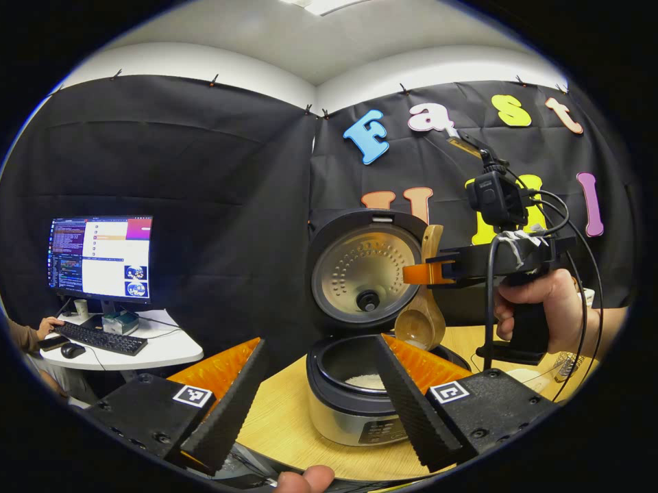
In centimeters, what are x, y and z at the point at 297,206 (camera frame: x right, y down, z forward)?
(-15.1, -22.1, 103.1)

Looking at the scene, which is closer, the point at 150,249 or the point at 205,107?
the point at 150,249

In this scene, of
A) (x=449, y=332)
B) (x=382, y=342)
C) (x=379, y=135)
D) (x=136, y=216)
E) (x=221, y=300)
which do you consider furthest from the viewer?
(x=379, y=135)

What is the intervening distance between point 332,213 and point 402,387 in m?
0.94

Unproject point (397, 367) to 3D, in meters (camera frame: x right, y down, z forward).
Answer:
(0.038, 0.074, 0.096)

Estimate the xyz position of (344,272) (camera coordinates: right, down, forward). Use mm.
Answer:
(24, 46, 332)

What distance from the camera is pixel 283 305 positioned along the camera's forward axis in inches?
37.61

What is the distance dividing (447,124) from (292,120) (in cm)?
79.5

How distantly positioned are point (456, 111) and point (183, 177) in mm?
1194

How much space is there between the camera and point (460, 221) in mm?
692

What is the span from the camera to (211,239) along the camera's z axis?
775 millimetres

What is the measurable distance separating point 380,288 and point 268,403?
1.052 feet

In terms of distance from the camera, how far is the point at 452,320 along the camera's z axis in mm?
696

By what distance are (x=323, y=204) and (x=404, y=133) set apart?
55.7 cm

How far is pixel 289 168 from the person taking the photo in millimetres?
1002

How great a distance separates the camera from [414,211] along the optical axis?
31.77 inches

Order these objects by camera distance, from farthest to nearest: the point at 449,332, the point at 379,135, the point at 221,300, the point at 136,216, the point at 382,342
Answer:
the point at 379,135, the point at 221,300, the point at 449,332, the point at 136,216, the point at 382,342

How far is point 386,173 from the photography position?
2.923ft

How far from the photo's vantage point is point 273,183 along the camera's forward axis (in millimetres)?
943

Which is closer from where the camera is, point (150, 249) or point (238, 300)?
point (150, 249)

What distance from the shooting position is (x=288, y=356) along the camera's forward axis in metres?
0.95

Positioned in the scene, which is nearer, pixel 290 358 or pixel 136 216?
pixel 136 216

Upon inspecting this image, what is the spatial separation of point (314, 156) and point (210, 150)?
0.56 metres
